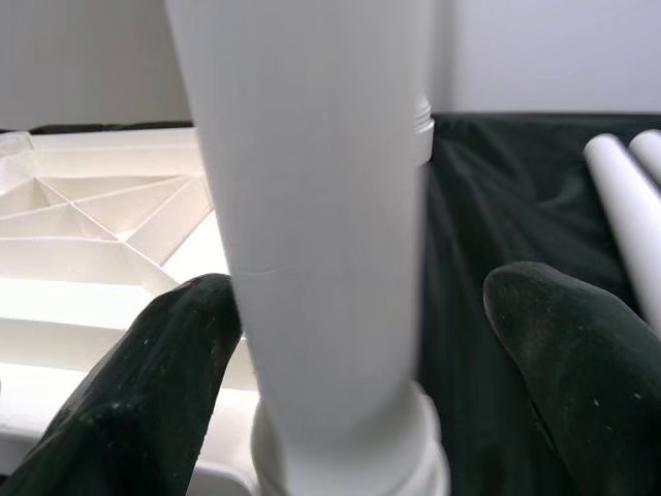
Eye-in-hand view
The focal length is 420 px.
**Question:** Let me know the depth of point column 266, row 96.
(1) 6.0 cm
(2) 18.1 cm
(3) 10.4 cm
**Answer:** 1

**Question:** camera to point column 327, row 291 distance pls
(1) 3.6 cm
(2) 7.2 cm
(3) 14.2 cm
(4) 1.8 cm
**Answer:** 2

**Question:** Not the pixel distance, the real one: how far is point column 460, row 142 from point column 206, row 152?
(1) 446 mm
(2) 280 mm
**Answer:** 1

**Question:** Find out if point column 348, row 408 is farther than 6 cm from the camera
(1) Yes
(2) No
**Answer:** 1

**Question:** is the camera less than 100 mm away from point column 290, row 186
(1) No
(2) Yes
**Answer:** 2

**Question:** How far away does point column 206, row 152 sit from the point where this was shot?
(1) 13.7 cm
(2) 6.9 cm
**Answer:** 2

